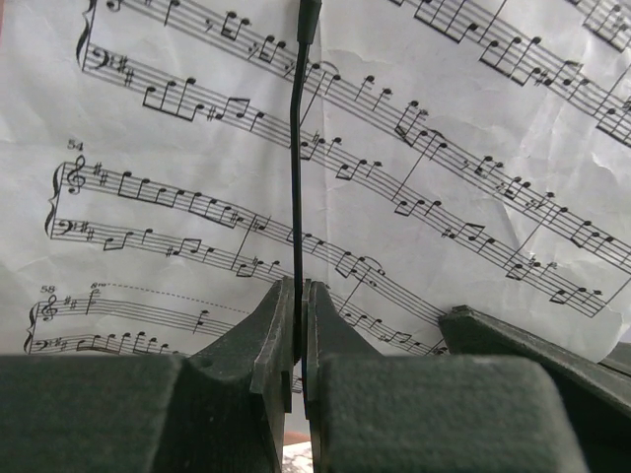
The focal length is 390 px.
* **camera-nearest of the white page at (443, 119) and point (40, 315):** The white page at (443, 119)
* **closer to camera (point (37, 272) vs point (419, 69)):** Point (419, 69)
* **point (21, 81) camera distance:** 102 mm
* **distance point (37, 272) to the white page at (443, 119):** 149 mm
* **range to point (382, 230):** 142 mm
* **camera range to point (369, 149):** 128 mm
